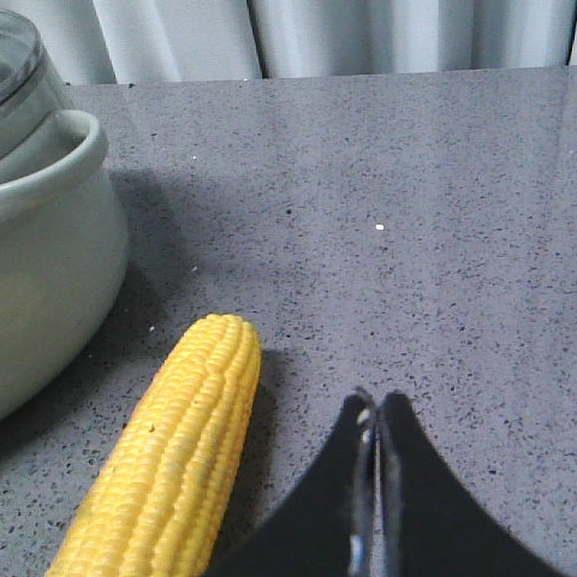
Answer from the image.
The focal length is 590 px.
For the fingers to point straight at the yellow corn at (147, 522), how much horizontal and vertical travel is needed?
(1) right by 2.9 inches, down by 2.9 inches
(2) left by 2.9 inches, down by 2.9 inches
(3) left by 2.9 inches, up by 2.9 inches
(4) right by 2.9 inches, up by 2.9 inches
(2) left by 2.9 inches, down by 2.9 inches
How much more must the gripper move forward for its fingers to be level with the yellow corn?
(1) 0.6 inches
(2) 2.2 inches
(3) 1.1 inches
(2) 2.2 inches
